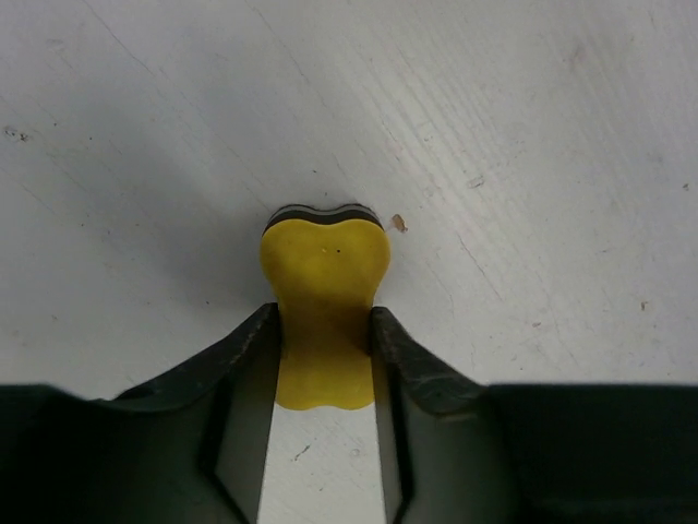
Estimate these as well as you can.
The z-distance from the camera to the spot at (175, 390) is 8 cm.
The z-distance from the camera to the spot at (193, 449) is 6 cm.
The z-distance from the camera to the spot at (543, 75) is 13 cm.
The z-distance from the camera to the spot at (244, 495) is 10 cm.
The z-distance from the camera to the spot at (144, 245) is 14 cm.
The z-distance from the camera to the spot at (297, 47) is 12 cm.
